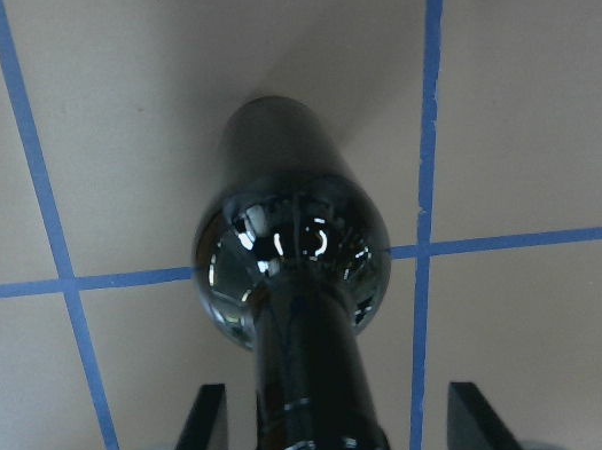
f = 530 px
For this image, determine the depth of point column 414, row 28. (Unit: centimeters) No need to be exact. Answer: 31 centimeters
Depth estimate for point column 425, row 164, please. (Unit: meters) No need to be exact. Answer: 0.34 meters
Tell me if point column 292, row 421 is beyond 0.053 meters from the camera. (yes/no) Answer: yes
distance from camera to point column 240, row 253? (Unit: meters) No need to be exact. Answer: 0.17 meters
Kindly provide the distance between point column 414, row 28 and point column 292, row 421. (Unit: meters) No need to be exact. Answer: 0.26 meters
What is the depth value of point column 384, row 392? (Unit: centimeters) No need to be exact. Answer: 41 centimeters
